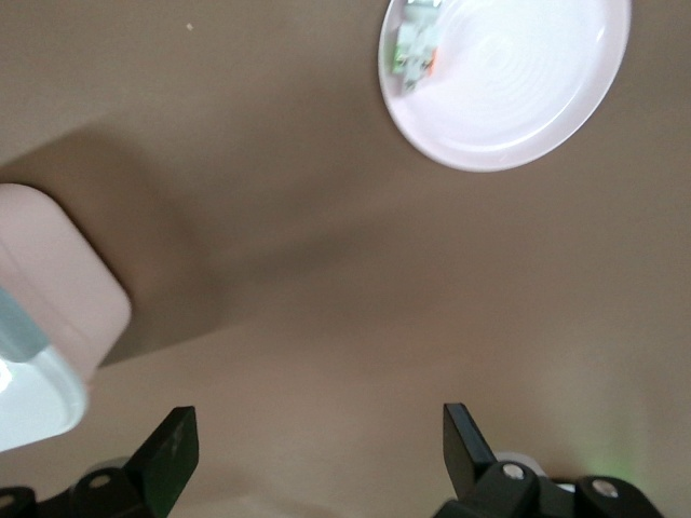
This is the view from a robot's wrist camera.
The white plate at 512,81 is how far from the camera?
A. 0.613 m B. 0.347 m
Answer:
B.
